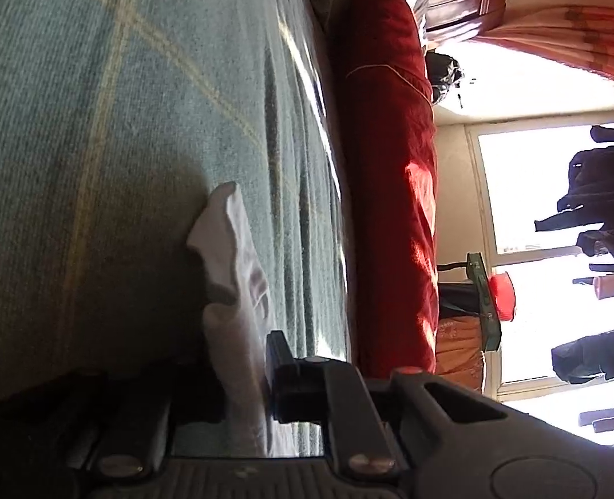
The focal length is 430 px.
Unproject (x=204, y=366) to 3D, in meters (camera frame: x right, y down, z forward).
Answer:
(-0.025, 0.029, 0.100)

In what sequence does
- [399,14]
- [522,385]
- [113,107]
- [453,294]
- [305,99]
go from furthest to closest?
[522,385]
[453,294]
[399,14]
[305,99]
[113,107]

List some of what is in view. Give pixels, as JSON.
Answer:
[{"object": "cuff", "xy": [233, 254]}]

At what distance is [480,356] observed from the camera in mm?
1710

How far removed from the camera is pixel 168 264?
0.128 m

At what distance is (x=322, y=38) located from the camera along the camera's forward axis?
70.6cm

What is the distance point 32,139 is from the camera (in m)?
0.076

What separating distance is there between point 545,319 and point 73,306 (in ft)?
8.862

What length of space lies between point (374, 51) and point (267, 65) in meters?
0.545

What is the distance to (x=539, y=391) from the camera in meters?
2.244

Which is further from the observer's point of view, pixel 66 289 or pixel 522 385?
pixel 522 385

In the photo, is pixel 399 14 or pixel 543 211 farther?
pixel 543 211

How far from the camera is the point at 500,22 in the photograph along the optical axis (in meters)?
1.234

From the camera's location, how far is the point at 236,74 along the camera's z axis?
19.6 cm

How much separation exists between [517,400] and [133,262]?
2.713 meters

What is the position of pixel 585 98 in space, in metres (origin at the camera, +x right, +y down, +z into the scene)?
(1.753, -0.893, 2.099)

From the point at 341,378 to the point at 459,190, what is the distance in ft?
8.203

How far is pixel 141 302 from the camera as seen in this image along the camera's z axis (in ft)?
0.375
